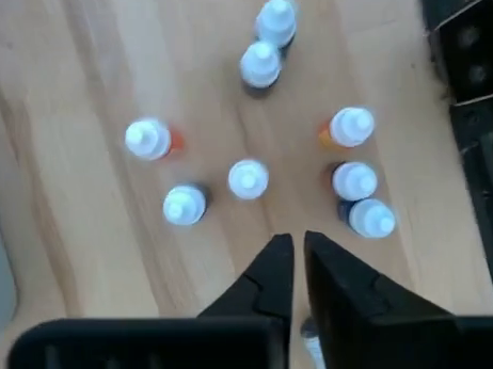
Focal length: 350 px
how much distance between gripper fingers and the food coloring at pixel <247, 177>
42 millimeters.
